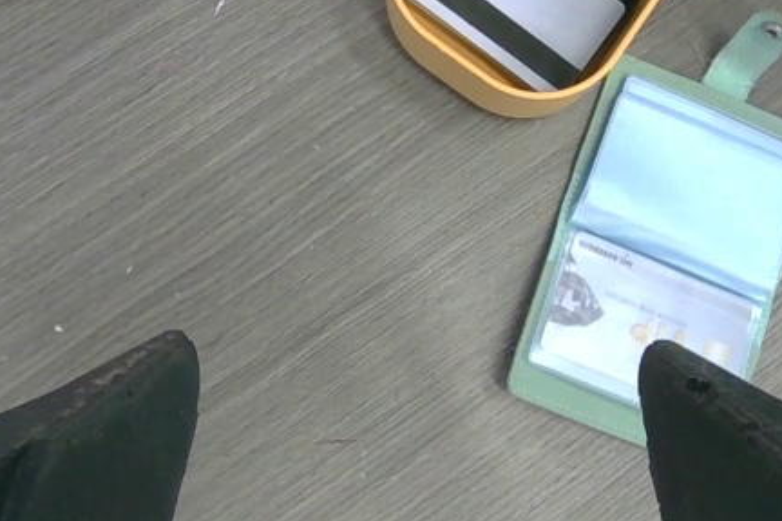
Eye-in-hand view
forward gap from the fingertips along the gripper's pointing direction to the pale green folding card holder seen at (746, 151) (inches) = 6.8
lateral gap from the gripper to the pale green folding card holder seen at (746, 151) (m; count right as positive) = 0.142
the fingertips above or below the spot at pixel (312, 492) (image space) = above
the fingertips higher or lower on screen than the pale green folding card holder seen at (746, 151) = lower
